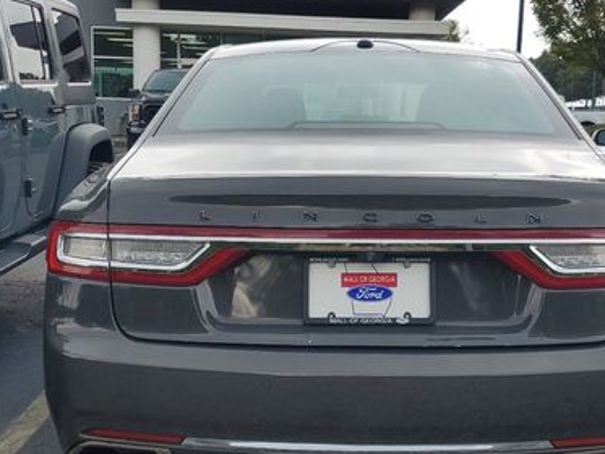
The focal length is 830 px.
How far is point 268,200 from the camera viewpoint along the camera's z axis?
2.23m

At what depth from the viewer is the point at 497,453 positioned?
2.20 m

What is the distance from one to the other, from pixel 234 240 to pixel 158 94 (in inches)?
564

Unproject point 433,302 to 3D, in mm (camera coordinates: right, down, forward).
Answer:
(359, 206, 2236)

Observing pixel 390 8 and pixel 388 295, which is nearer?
pixel 388 295

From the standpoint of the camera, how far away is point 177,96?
3.29 metres

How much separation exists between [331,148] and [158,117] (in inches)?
33.7

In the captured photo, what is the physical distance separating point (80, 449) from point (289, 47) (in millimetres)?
1994

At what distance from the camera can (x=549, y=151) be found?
8.61 ft

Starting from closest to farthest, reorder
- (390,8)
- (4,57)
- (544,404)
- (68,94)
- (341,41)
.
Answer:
(544,404)
(341,41)
(4,57)
(68,94)
(390,8)

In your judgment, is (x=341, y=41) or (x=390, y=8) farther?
(x=390, y=8)

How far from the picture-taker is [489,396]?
216 cm

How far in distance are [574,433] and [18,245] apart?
3.54 meters

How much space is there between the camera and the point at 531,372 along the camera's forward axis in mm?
2168

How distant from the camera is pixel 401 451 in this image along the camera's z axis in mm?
2203

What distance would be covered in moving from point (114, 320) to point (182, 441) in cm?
38

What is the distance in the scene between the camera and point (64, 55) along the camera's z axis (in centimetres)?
593

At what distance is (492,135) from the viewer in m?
2.86

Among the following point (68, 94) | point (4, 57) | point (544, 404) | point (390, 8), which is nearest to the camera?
point (544, 404)

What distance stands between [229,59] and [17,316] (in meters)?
2.66

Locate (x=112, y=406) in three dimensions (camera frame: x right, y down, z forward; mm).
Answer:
(-511, 486, 2284)

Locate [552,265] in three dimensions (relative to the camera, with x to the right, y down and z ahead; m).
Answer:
(0.68, 0.10, 2.21)

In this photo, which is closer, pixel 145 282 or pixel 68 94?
pixel 145 282
